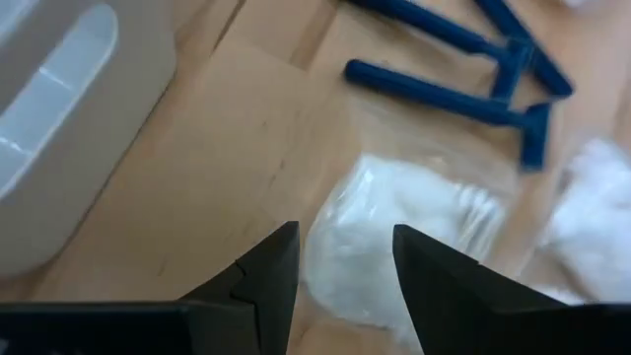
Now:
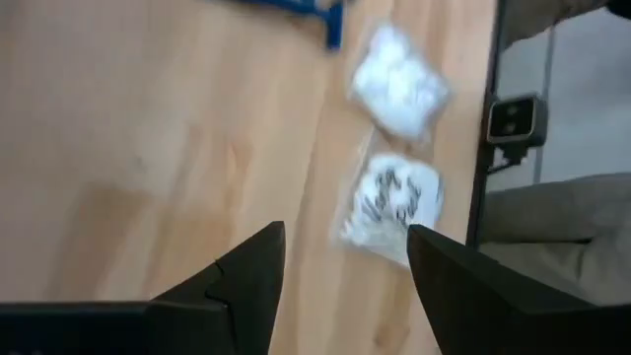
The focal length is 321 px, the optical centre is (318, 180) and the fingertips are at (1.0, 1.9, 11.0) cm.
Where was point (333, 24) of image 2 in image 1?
[534, 134]
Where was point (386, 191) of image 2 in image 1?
out of view
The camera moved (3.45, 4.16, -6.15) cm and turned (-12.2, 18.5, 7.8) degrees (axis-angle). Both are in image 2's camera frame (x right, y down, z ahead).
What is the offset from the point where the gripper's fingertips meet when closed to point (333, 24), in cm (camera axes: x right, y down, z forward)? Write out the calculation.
In image 1: (534, 134)
Lens distortion: small
Corrected for the turn = (534, 134) rotated by (12.2, -18.5, -7.8) degrees = (403, 52)
Disparity in x = 403 - 333 = 70 px
Pixels from centre = 403 - 318 = 85 px
Depth = (focal length * move right - pixels from centre * move ahead) / disparity = (321 * 3.45 - 85 * (-6.15)) / 70 = (1107.45 - (-522.75)) / 70 = 1630.2 / 70 = 23.3 cm
Right of the camera ≈ 1.1 cm
Down from the camera ≈ -11.5 cm
From the fingertips = (right, down, depth) - fingertips = (1.1, -11.5, 23.3) - (1.0, 1.9, 11.0) = (0.1, -13.4, 12.3) cm
Is that point where the fingertips would close? no
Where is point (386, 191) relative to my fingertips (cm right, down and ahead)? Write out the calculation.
In image 1: out of view, so can't triangulate
Estimated depth ≈ 24.9 cm
Right of the camera = (x - centre x) * depth / focal length = (386 - 318) * 24.9 / 321 = 5.3 cm
Down from the camera = (y - centre y) * depth / focal length = (191 - 180) * 24.9 / 321 = 0.9 cm
From the fingertips = (right, down, depth) - fingertips = (5.3, 0.9, 24.9) - (1.0, 1.9, 11.0) = (4.3, -1.0, 13.9) cm
Is that point where the fingertips would close? no
